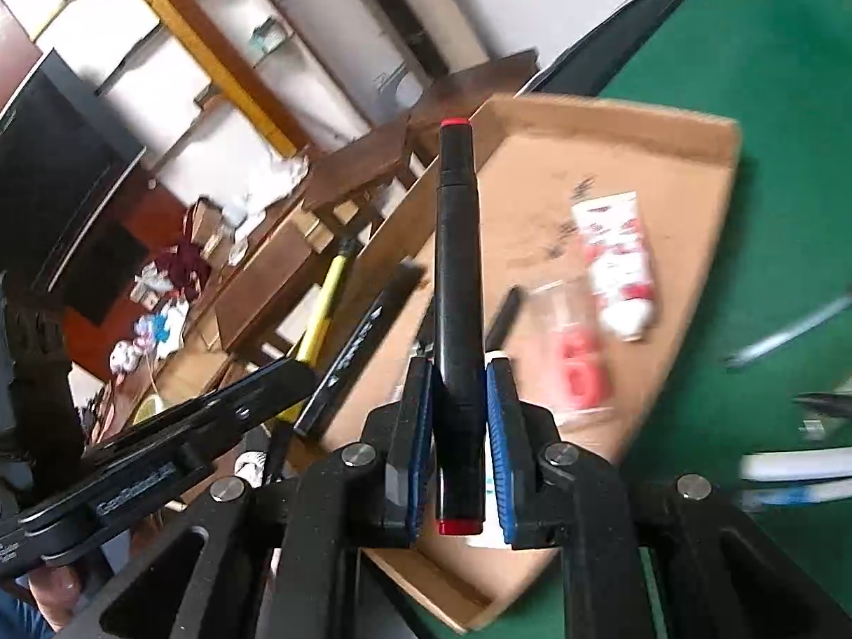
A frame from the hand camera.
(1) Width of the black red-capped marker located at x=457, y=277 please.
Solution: 0.014 m
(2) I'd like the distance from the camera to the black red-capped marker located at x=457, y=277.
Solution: 0.129 m
